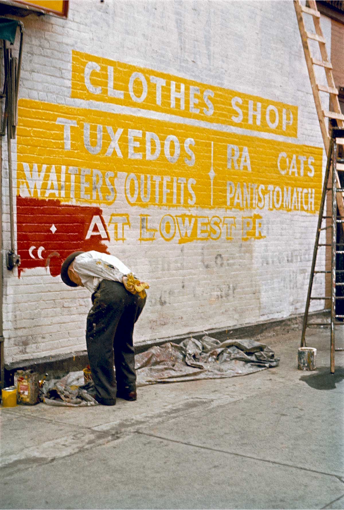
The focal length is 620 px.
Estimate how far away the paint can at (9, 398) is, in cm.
616.0
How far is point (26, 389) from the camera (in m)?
6.199
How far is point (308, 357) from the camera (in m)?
7.820
